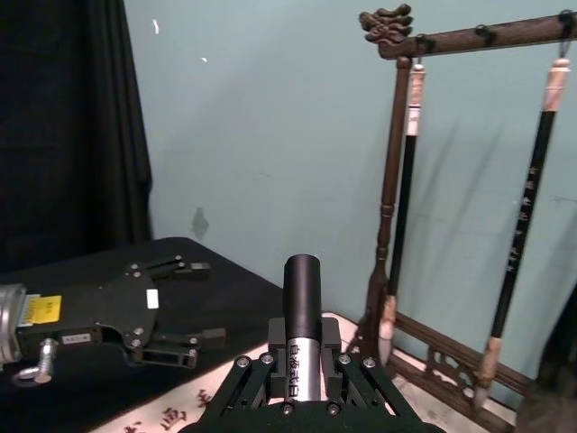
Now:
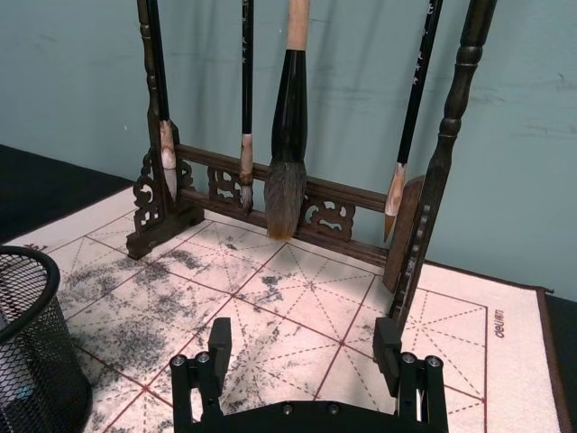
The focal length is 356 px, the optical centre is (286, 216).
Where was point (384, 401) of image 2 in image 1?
out of view
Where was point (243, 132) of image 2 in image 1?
[492, 335]
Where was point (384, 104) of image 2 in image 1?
out of view
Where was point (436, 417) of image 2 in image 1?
on the gripper
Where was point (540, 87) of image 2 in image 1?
out of view
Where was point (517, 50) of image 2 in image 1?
out of view
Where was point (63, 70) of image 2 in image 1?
[271, 199]
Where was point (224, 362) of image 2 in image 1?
on the gripper
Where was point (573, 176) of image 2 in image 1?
out of view
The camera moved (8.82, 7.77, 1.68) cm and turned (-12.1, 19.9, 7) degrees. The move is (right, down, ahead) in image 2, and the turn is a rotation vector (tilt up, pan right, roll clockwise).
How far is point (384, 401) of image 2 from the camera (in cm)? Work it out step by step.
Match in image 1: out of view, so can't triangulate
Depth by eye ~ 22.8 cm
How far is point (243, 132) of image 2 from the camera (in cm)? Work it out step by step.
Match in image 1: (492, 335)
Lens distortion: small
Corrected for the turn = (492, 335) rotated by (12.1, -19.9, -7) degrees = (352, 231)
Disparity in x = 352 - 243 = 109 px
Pixels from centre = 352 - 286 = 66 px
Depth = (focal length * move right - pixels from centre * move ahead) / disparity = (356 * 8.82 - 66 * 1.68) / 109 = (3139.92 - 110.88) / 109 = 3029.04 / 109 = 27.8 cm
